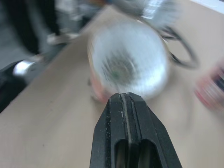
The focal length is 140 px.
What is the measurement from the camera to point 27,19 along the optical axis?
864 mm

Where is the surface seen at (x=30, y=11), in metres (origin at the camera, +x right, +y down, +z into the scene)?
(-0.513, -0.461, 0.862)

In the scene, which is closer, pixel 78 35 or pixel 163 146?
pixel 163 146

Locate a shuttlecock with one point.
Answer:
(127, 66)

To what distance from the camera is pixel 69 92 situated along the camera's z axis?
235 millimetres

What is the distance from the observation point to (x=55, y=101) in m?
0.223

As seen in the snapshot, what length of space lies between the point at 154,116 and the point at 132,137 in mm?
19

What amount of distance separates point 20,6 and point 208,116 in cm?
108.2

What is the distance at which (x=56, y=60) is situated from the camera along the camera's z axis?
0.266 meters

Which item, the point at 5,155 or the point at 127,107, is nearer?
the point at 127,107

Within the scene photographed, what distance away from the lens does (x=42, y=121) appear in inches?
8.01

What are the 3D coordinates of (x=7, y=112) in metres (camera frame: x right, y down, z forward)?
(-0.155, 0.042, 0.203)

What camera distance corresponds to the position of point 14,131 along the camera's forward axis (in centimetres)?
19.1

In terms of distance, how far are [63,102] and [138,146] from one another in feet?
0.620

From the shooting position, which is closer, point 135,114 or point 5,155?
point 135,114

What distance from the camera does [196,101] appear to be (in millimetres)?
273

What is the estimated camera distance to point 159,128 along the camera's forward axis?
65mm
